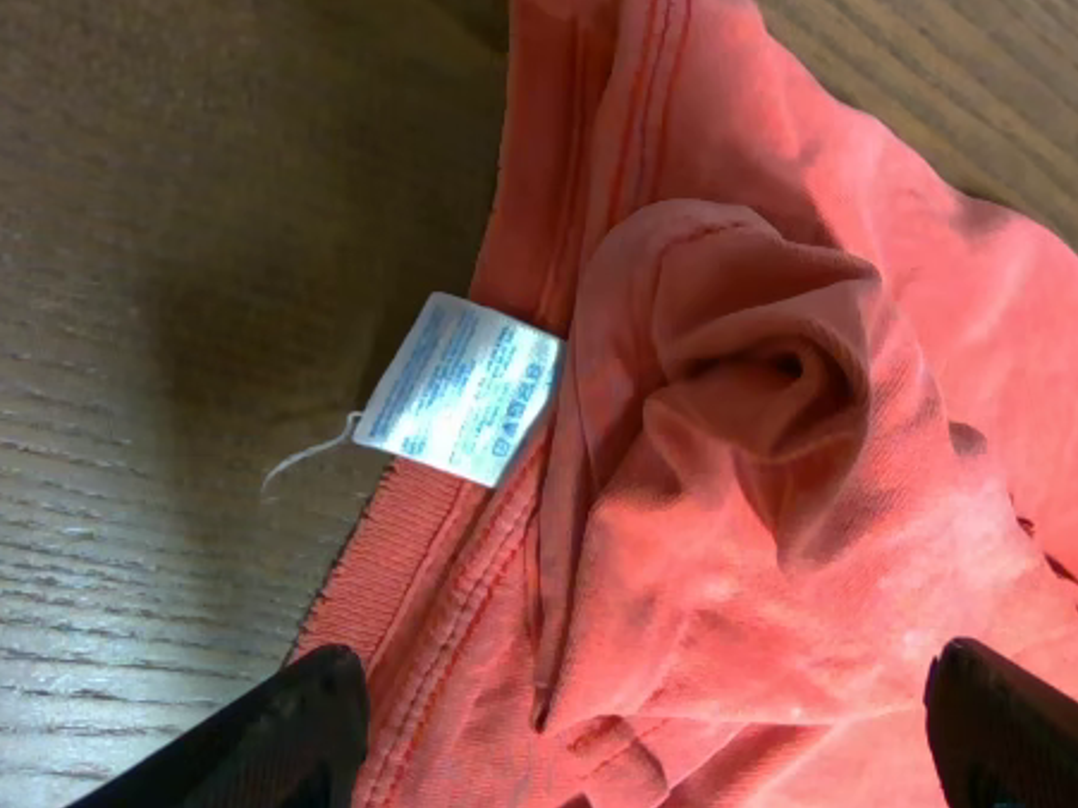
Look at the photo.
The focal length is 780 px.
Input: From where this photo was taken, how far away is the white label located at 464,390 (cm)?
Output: 14.6cm.
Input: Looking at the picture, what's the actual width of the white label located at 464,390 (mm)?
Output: 28mm.
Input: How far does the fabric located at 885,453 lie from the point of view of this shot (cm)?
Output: 14.1cm.
